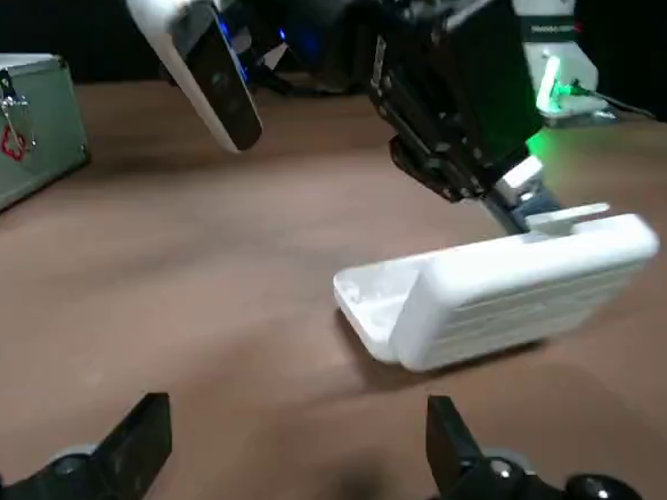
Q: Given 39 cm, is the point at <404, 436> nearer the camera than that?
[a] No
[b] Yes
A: [b] Yes
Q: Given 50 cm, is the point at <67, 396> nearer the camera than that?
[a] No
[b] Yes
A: [b] Yes
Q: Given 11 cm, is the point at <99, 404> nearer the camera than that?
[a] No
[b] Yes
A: [a] No
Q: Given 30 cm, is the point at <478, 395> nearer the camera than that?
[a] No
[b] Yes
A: [b] Yes
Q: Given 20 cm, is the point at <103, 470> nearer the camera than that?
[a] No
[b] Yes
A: [b] Yes
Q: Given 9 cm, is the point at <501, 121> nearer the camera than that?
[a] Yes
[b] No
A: [b] No
